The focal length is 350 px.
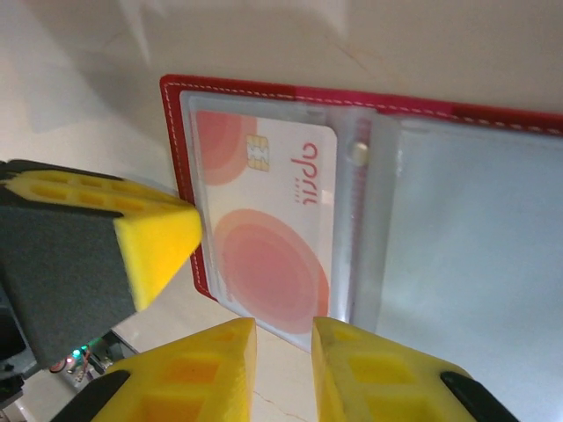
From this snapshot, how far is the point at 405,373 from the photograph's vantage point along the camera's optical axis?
67 millimetres

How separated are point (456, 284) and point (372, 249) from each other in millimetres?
23

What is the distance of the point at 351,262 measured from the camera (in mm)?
106

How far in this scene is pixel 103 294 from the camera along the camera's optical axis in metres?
0.112

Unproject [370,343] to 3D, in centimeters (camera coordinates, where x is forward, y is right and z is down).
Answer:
(7.4, 2.0, 2.9)

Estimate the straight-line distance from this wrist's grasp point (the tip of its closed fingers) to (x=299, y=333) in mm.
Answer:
47

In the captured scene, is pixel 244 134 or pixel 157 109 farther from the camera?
pixel 157 109

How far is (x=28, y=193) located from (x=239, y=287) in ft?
0.278

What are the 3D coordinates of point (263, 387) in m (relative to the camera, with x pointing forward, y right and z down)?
(0.191, -0.009, 0.098)

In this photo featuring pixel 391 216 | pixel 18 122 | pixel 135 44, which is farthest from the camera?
pixel 18 122

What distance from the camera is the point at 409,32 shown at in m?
0.077

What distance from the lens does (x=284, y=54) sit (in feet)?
0.323

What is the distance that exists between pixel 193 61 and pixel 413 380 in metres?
0.116

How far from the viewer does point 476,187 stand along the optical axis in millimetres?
78

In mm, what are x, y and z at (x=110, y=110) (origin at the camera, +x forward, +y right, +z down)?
(167, -82, -49)

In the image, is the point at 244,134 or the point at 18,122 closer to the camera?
the point at 244,134

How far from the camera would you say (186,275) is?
190 mm

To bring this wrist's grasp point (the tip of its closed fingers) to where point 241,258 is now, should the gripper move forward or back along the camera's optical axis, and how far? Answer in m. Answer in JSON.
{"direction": "forward", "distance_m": 0.047}

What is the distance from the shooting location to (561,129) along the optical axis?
6.7cm

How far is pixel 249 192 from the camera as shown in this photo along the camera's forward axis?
12.2 cm

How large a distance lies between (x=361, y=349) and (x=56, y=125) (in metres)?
0.223

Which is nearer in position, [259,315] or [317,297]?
[317,297]

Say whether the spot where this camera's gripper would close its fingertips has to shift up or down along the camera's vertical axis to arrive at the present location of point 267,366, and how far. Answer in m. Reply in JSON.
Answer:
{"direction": "down", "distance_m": 0.046}

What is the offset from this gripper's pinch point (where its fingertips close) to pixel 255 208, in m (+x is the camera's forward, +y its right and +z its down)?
(0.030, -0.010, -0.034)

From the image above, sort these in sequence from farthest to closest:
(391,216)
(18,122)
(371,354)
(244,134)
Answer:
(18,122) → (244,134) → (391,216) → (371,354)

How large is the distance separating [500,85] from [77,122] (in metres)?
0.202

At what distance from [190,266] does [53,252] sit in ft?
0.282
